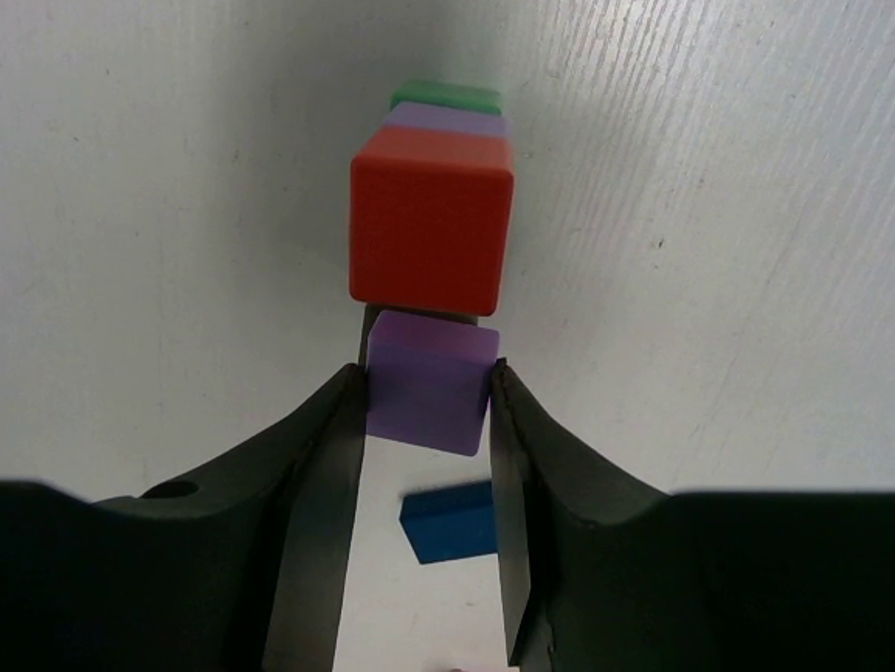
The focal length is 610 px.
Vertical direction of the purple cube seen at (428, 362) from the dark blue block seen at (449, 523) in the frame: up
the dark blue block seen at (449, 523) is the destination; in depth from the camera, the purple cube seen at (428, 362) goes farther
